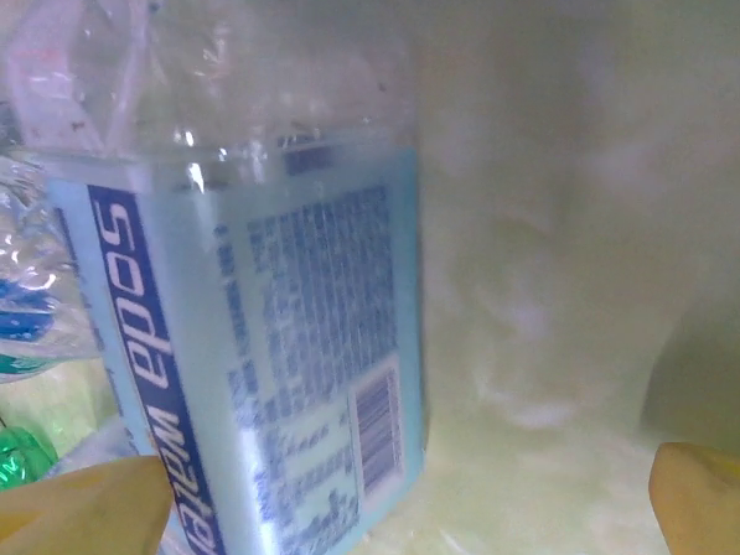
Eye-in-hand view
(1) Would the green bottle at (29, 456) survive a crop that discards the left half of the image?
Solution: No
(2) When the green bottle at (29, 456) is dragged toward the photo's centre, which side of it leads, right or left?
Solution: Right
